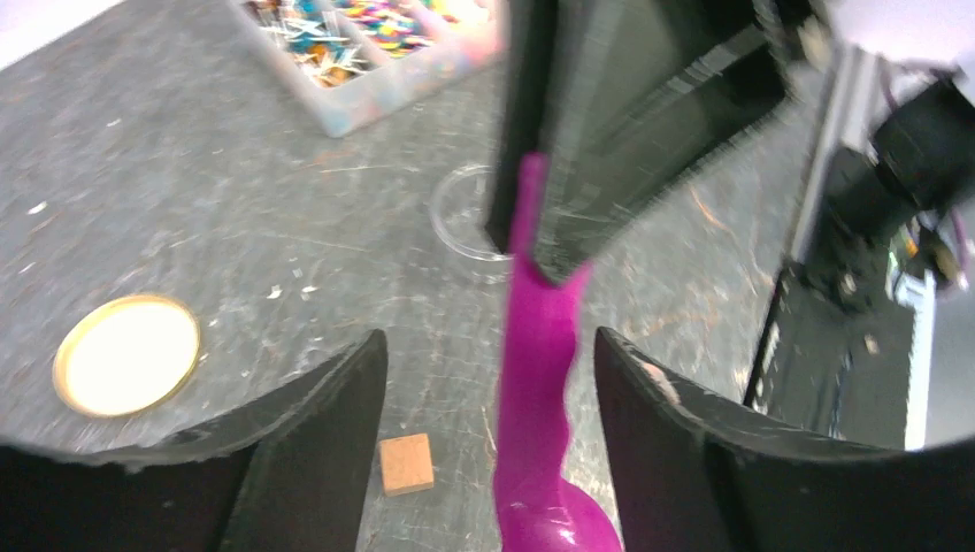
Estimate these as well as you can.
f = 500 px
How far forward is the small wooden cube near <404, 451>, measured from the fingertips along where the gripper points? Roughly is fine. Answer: It's 3 cm.
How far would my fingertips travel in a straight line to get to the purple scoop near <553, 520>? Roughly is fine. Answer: roughly 6 cm
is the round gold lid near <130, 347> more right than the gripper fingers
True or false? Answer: false
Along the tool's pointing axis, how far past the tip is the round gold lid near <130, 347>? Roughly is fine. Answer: 10 cm in the pointing direction.
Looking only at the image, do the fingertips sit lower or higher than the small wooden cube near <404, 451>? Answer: The fingertips are higher in the image.
